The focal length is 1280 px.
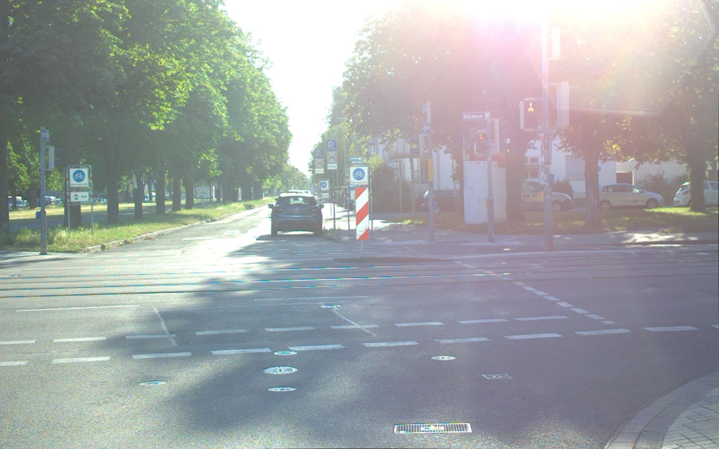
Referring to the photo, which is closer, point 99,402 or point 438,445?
point 438,445

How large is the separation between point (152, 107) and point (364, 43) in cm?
1018

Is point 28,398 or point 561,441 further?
point 28,398

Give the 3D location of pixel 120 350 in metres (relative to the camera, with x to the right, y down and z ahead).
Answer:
(-2.25, 1.24, 12.19)

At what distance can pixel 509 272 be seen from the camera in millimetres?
20007

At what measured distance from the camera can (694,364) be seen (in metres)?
10.9

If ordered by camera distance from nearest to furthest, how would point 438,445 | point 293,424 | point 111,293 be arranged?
point 438,445, point 293,424, point 111,293

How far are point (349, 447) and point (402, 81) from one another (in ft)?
122

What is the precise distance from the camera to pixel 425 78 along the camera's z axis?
150 ft

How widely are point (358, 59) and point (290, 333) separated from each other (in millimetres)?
45069

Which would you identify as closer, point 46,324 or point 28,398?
point 28,398

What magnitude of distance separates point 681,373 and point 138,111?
144 feet

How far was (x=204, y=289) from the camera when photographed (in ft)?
59.5

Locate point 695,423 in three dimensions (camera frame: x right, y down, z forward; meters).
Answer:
(2.18, 1.30, 8.28)

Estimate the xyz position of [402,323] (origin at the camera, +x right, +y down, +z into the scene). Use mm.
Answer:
(496, 1114, 13895)

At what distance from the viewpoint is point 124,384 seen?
10.3 meters

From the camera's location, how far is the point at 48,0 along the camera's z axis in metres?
38.6

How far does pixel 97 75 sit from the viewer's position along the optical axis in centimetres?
3780

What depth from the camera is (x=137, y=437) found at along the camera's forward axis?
8.04 meters

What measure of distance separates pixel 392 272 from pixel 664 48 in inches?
646

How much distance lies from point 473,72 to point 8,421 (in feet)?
96.7

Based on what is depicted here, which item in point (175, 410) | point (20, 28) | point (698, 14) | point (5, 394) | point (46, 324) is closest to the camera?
point (175, 410)

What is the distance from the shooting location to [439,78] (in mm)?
43706
